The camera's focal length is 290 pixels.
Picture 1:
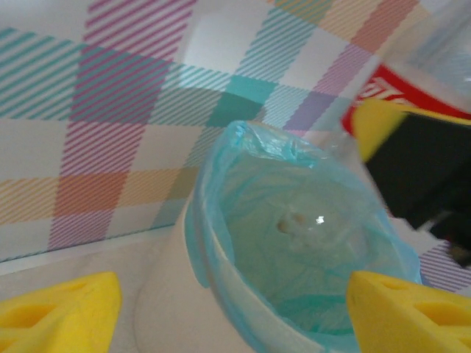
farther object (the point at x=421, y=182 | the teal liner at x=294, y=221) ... The teal liner at x=294, y=221.
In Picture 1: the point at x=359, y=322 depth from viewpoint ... 3.4 in.
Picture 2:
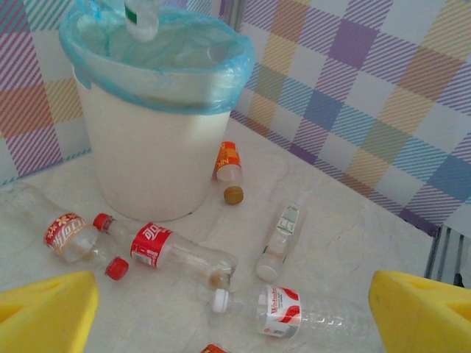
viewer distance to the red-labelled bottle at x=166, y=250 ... 17.5 in.
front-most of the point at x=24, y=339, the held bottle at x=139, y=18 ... The point at x=24, y=339.
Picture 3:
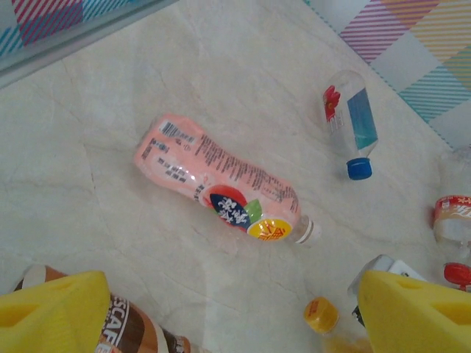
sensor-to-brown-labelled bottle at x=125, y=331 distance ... 7.9 in.
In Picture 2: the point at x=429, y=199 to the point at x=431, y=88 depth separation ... 3.8 in.
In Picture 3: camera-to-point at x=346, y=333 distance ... 13.0 in.
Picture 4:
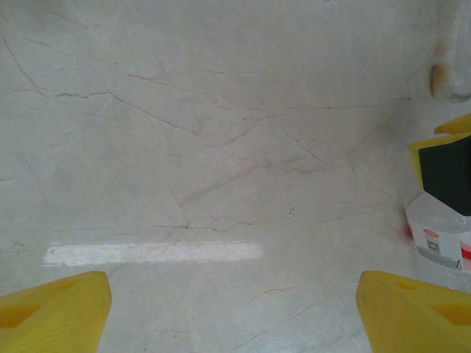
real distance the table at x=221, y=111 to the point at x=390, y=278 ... 5.9 in.
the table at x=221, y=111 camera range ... 7.9 in.
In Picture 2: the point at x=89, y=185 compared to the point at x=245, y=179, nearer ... The point at x=89, y=185.
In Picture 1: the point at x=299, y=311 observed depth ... 16.0 in.
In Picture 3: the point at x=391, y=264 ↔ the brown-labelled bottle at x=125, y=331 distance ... 8.0 in.
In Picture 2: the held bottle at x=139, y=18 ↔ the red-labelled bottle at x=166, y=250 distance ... 13.6 in.
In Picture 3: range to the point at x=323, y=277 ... 13.6 in.
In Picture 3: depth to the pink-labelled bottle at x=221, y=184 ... 10.7 in.
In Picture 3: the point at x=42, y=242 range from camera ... 9.7 in.
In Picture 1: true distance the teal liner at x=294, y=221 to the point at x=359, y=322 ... 15.3 in.
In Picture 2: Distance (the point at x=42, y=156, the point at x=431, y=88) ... 32.8 in.
